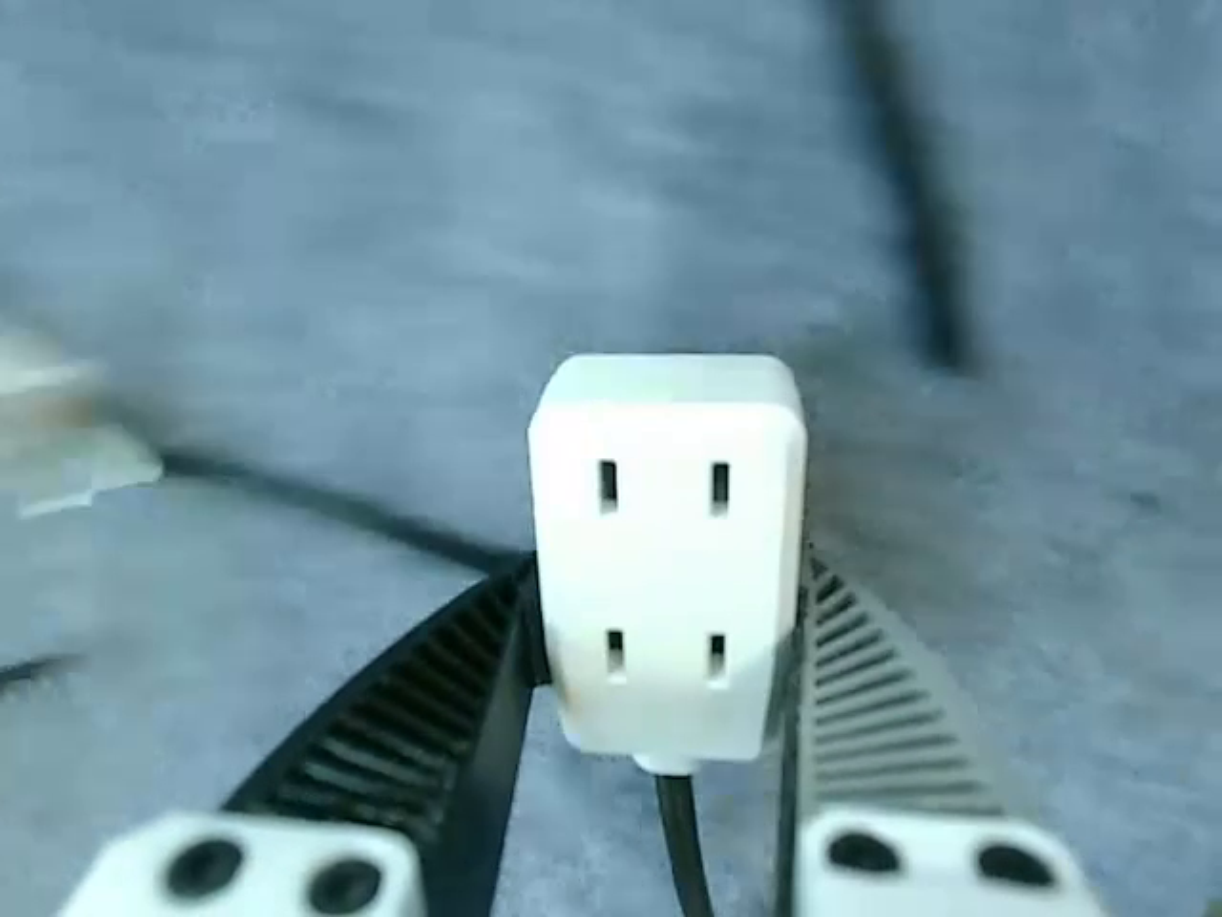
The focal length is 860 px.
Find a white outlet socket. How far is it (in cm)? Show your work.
Pixel: (665, 543)
Edge pixels: (537, 562), (799, 565)
Span in pixels = √((799 − 537)² + (565 − 562)²) = 262 px
Physical span ≈ 3.3 cm
Depth = focal length × physical span / span in pixels = 860 × 3.3 / 262 = 10.8 cm
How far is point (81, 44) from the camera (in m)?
0.12
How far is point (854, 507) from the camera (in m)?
0.12
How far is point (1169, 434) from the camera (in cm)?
11.3
